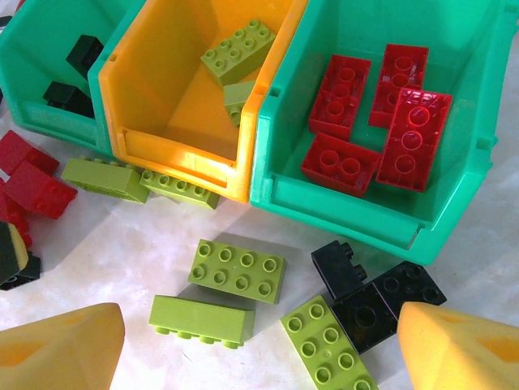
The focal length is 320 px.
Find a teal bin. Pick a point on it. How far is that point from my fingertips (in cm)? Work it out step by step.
Where the fingertips would meet: at (261, 319), depth ≈ 9.3 cm
Teal bin: at (467, 34), depth ≈ 22.6 cm
Ahead = object depth - fingertip depth = 22.6 - 9.3 = 13.3 cm
Right of the fingertips ≈ 14.8 cm
Down from the fingertips ≈ -15.3 cm
Total distance = √(ahead² + right² + down²) = √(13.3² + 14.8² + (-15.3)²) = 25.1 cm
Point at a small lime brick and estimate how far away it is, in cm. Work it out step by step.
Location: (332, 361)
Opposite edges: (306, 367), (348, 342)
Span in the image = √((348 - 306)² + (367 - 342)²) = 49 px
Actual span ≈ 3.0 cm
Distance from the camera = focal length · actual span / span in the image = 320 · 3.0 / 49 = 19.6 cm
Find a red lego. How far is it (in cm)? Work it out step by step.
Location: (422, 111)
Opposite edges: (400, 186), (427, 92)
Span in the image = √((427 - 400)² + (186 - 92)²) = 98 px
Actual span ≈ 6.3 cm
Distance from the camera = focal length · actual span / span in the image = 320 · 6.3 / 98 = 20.6 cm
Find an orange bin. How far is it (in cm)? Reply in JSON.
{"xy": [170, 125], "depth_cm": 28.9}
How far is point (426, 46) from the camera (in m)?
0.248
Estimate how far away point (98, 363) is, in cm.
8.1
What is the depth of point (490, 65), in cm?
17.1
